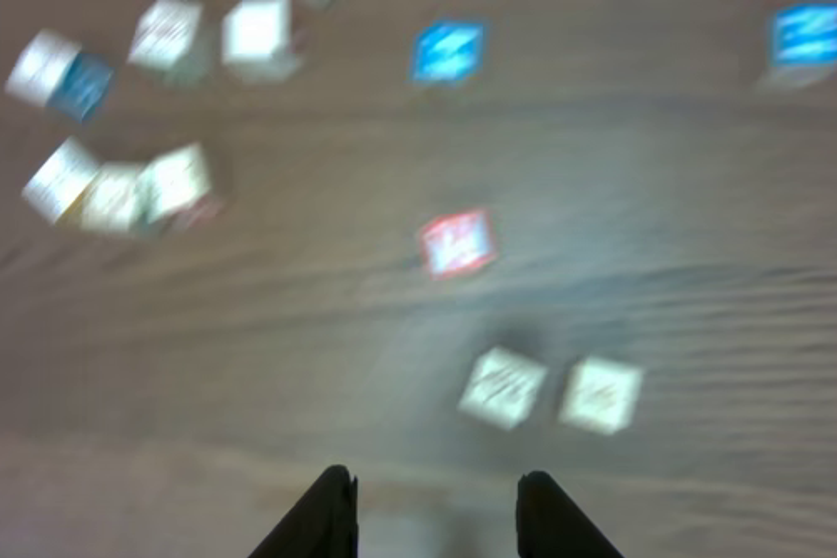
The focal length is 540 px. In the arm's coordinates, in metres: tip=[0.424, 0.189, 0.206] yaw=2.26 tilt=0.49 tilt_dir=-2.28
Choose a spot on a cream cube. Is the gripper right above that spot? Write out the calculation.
Cream cube: pixel (507, 376)
Where the gripper would land: (484, 387)
Gap right in the image ≈ 0.011 m
Gap up in the image ≈ 0.006 m
Image right, in the arm's axes = (cos(yaw), sin(yaw)) = (cos(2.26), sin(2.26)) = (-0.636, 0.772)
Image up, in the arm's axes = (-sin(yaw), cos(yaw)) = (-0.772, -0.636)
Move = gap right · image right + gap up · image up = 0.011 · (-0.636, 0.772) + 0.006 · (-0.772, -0.636) = (-0.012, 0.005) m
New position = tip + move = (0.424, 0.189) + (-0.012, 0.005) = (0.412, 0.194) m
Length of the move = √((-0.012)² + 0.005²) = 0.013 m
Lined up (within 0.02 m)? 0.013 < 0.02, so yes
